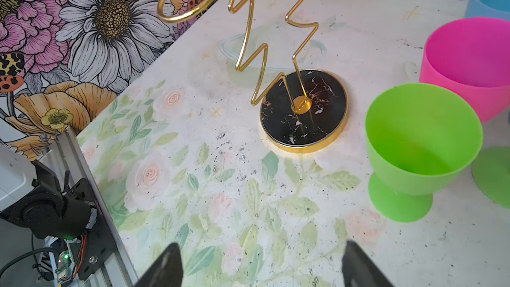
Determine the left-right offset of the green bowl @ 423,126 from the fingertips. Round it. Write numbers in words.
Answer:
Right by seventeen centimetres
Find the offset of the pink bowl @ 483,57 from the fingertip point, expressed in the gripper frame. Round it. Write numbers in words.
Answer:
Right by twenty-three centimetres, up by two centimetres, forward by nineteen centimetres
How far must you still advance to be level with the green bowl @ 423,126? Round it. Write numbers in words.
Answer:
Sixteen centimetres
